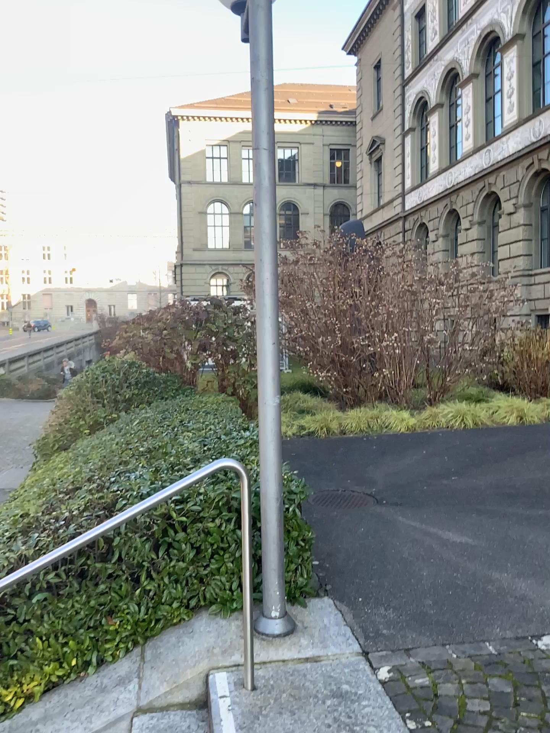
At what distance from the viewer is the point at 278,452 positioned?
3053mm

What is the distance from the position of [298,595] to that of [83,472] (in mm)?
2083

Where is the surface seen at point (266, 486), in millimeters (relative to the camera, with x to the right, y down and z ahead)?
(-36, 631, 3021)

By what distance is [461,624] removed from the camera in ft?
9.98

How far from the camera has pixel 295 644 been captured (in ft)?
9.51

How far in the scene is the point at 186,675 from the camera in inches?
109

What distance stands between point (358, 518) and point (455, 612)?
5.79 feet

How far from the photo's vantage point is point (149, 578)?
11.3ft

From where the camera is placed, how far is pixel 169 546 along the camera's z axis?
137 inches

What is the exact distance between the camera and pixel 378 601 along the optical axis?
335cm

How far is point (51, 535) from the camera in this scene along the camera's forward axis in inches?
145

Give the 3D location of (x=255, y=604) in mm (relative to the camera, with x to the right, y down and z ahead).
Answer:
(-100, 1302, 3254)

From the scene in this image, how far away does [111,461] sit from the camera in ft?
15.2

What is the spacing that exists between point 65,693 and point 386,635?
64.2 inches

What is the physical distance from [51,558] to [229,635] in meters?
1.02

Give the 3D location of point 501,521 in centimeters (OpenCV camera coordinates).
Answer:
(173, 124, 467)
